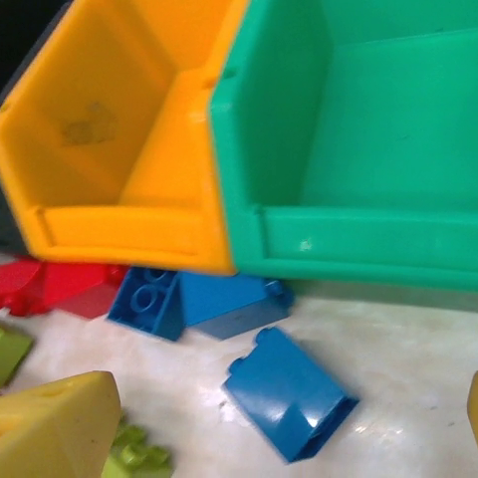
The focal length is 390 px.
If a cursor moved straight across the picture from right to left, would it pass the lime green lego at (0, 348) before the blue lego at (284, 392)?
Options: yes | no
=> no
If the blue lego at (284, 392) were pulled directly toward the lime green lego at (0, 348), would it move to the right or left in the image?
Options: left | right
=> left
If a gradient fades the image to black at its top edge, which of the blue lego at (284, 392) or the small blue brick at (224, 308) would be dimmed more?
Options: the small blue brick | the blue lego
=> the small blue brick
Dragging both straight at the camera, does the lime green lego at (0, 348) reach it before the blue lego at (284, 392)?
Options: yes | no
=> no
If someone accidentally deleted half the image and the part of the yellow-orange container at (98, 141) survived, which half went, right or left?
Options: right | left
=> right
